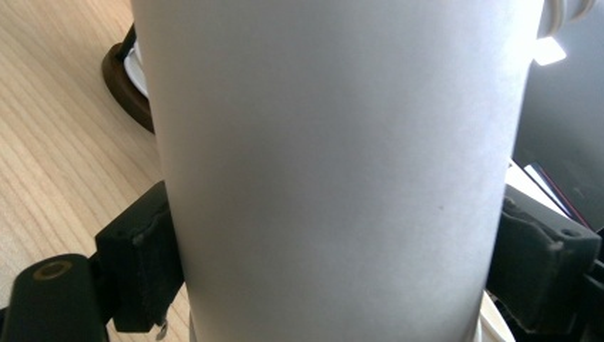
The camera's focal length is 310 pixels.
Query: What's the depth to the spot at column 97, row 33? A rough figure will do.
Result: The distance between the lens and the spot at column 97, row 33 is 10 inches.
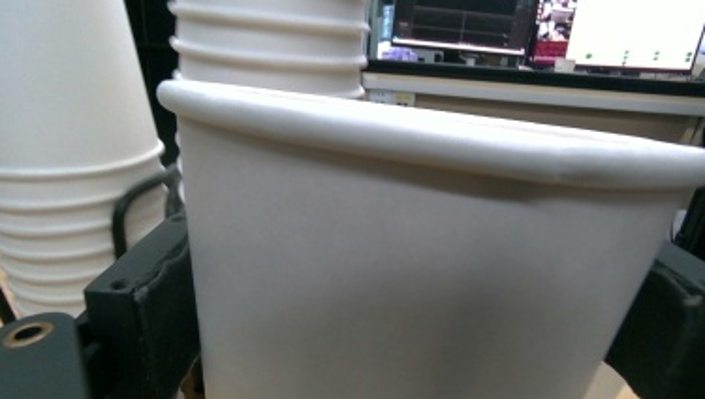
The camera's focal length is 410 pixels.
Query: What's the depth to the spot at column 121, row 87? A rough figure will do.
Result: The distance between the lens and the spot at column 121, row 87 is 8 inches.
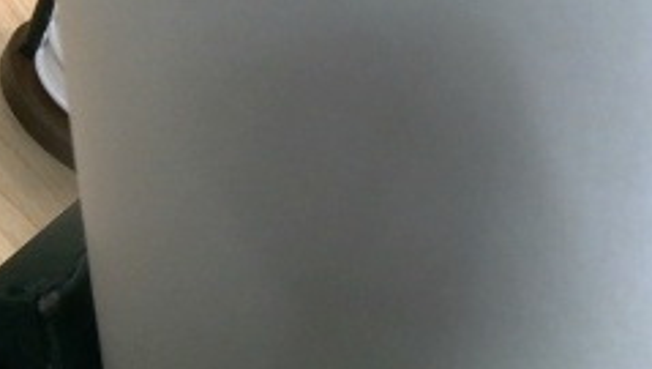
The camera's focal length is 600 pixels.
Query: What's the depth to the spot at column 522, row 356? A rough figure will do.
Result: The distance between the lens and the spot at column 522, row 356 is 2 inches.
